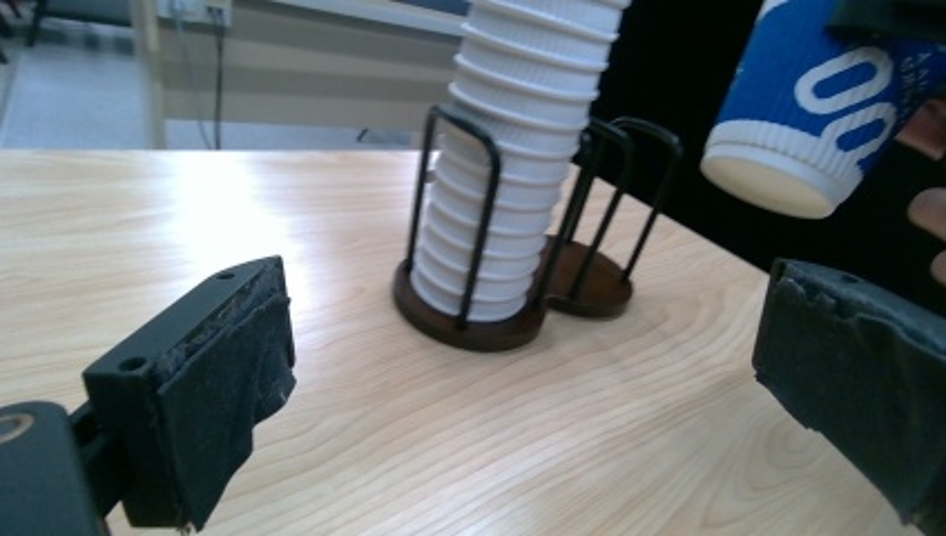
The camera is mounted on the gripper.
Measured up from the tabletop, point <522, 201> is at 10 cm.
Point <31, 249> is 0 cm above the tabletop.
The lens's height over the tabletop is 19 cm.
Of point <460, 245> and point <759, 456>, point <759, 456> is lower.
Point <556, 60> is 17 cm above the tabletop.
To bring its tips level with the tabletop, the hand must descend 13 cm.
